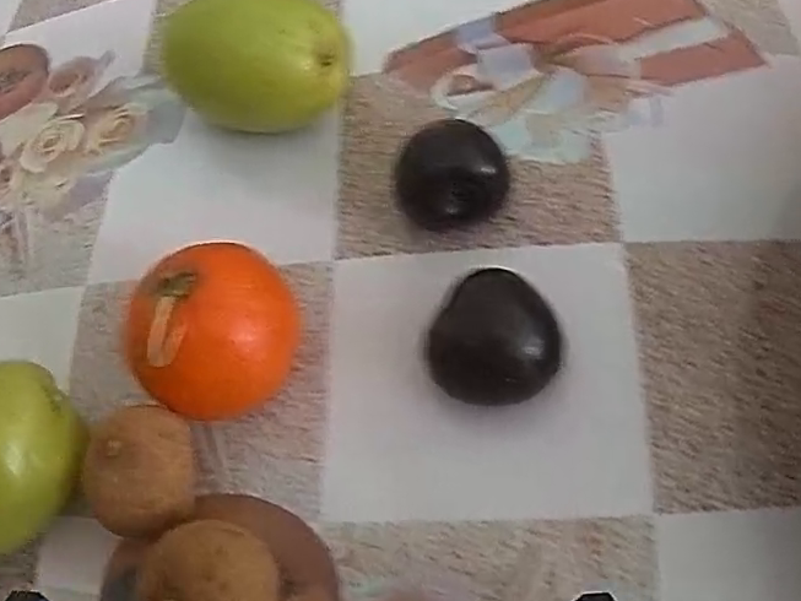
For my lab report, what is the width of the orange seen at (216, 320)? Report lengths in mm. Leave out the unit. 34
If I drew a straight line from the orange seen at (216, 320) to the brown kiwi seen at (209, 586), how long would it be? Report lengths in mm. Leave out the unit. 49
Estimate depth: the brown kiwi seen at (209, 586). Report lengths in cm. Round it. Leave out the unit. 13
